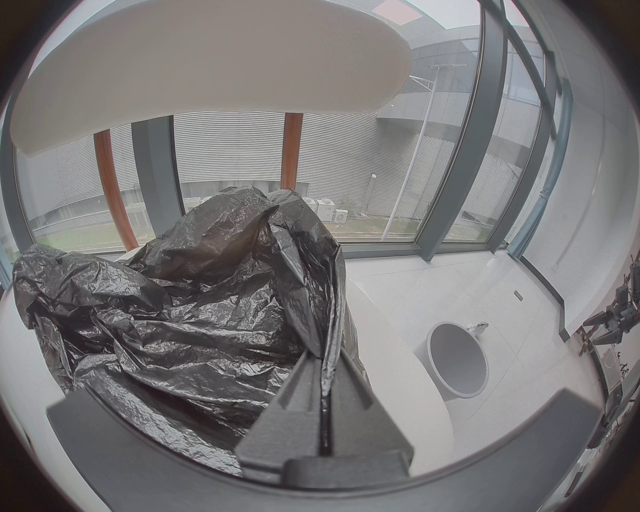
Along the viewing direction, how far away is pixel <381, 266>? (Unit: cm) 103.6 centimeters
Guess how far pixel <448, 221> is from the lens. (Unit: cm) 92.2 centimeters
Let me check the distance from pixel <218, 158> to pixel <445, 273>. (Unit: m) 1.506 meters
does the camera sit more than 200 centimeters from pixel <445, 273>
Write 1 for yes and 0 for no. 0
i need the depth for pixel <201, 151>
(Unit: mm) 482 millimeters
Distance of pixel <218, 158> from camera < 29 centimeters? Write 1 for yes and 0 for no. 0
